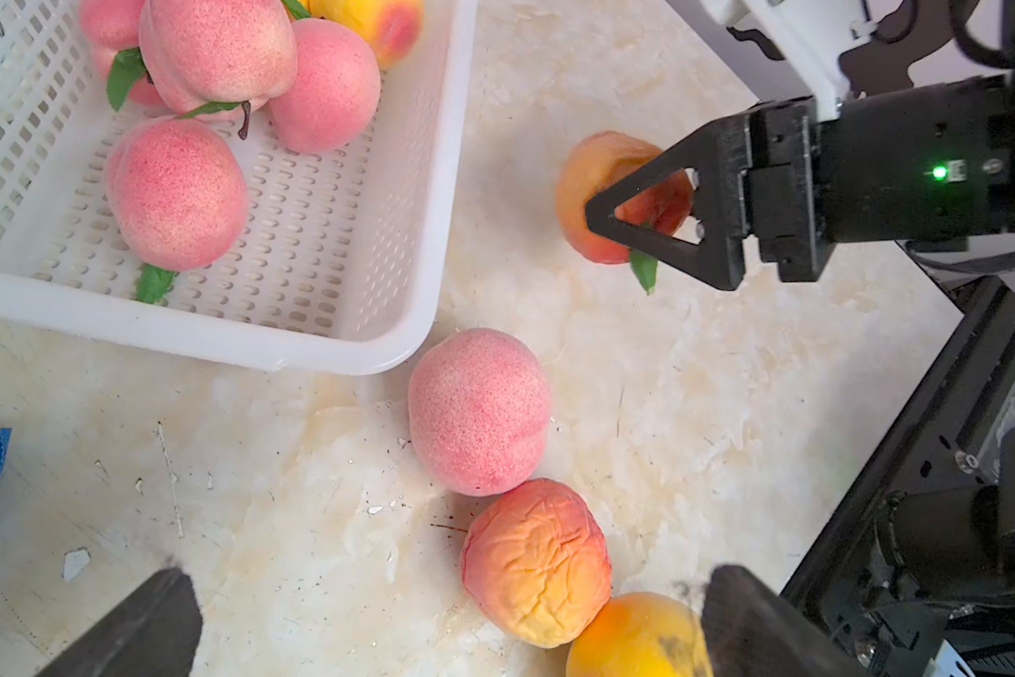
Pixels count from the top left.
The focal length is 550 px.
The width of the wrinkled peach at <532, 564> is 68 mm.
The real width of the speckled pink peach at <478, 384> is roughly 72 mm.
